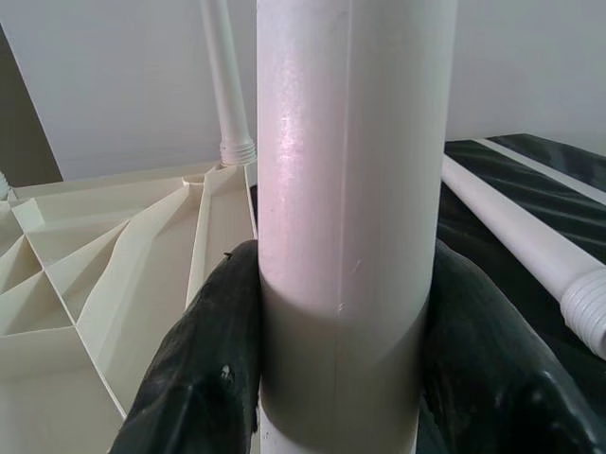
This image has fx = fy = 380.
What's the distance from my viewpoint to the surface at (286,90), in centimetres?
6.4 cm from the camera.
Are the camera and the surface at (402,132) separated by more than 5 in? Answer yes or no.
No.
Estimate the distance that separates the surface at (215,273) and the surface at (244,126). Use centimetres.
About 48.3 cm.
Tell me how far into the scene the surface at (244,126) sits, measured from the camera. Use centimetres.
Depth: 53.1 cm.
